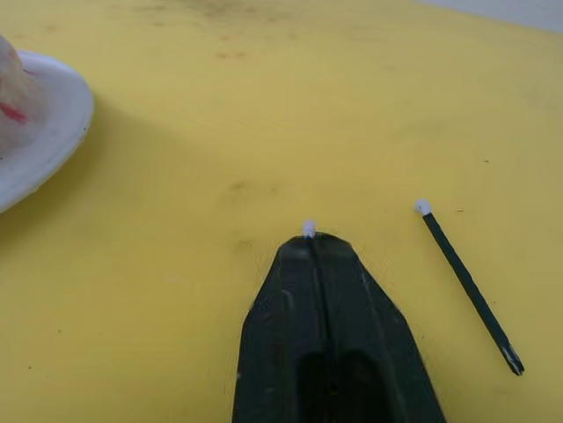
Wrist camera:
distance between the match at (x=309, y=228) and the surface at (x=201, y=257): 3.5 centimetres.
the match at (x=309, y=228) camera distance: 11.3 centimetres.
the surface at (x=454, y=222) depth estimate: 12.1 centimetres.
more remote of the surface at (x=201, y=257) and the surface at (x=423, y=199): The surface at (x=423, y=199).
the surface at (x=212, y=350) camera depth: 8.6 centimetres.
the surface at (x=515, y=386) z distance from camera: 8.5 centimetres.
